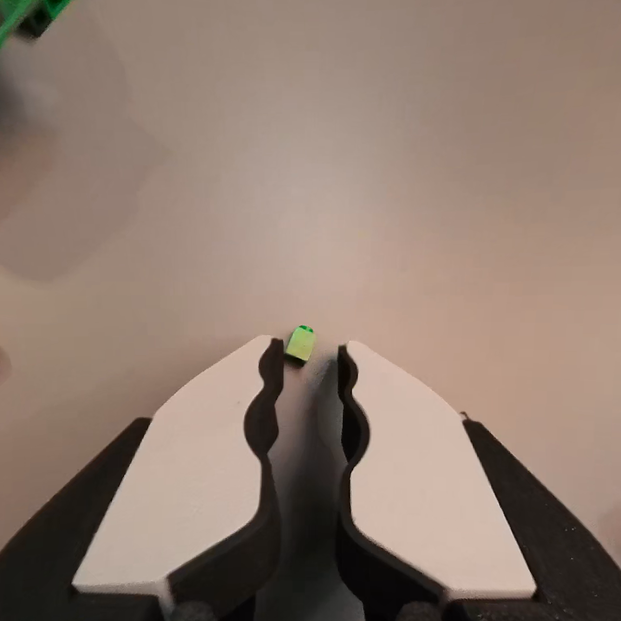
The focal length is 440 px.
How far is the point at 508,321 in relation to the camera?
0.542 feet

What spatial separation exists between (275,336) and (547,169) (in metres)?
0.132

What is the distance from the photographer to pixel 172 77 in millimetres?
169

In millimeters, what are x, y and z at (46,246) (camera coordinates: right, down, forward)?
(-84, -18, 143)

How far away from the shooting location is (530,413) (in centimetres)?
15.6

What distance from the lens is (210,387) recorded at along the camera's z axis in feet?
0.333

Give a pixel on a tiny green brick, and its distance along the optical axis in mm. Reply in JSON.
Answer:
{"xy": [300, 345], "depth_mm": 142}

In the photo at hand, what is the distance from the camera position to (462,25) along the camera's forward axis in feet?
0.659

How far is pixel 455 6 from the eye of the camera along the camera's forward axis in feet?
0.666

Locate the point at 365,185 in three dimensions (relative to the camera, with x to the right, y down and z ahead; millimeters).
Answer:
(21, -43, 171)

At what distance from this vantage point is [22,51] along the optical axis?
0.161 metres

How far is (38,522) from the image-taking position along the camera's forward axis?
66 mm
